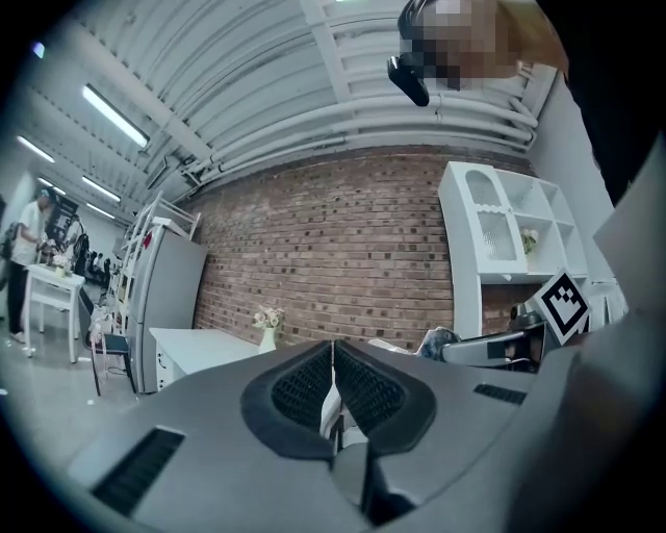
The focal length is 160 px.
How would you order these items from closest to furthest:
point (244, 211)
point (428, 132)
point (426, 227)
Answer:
point (426, 227), point (428, 132), point (244, 211)

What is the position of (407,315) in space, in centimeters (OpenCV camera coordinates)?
(44.4, 31.0, 85.7)

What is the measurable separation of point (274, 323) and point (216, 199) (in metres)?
2.167

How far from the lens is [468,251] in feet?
2.014

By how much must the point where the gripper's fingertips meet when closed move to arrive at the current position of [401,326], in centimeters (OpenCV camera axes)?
(39.7, 31.7, 74.1)

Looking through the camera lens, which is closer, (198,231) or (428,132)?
(428,132)

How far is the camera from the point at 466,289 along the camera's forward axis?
625mm

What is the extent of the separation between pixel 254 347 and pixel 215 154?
2141 mm

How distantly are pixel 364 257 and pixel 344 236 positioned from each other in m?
0.218

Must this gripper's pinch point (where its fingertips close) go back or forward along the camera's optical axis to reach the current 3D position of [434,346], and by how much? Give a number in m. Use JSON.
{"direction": "forward", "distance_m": 0.060}

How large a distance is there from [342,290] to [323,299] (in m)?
0.145

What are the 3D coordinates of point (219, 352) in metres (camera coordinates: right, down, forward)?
(-0.682, 0.533, 0.748)

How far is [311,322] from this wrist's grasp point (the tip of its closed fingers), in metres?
0.969

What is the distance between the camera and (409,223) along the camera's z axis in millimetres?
1015

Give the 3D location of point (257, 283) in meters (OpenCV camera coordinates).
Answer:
(-0.622, 0.164, 1.224)

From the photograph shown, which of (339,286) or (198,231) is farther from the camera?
(198,231)

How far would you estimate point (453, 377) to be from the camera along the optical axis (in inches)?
1.92

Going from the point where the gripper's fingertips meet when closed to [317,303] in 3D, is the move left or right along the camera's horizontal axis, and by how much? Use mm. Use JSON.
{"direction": "left", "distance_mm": 107}

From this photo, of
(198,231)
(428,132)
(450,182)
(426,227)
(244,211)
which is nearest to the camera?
(450,182)

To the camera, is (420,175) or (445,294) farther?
(420,175)

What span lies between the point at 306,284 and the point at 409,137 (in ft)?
5.401

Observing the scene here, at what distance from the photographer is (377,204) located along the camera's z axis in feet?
3.707

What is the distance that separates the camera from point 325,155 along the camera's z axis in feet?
4.862

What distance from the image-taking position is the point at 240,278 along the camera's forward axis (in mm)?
1296

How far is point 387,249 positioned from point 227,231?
1.665 m

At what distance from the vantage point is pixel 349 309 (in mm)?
965

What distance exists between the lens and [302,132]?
4.056ft
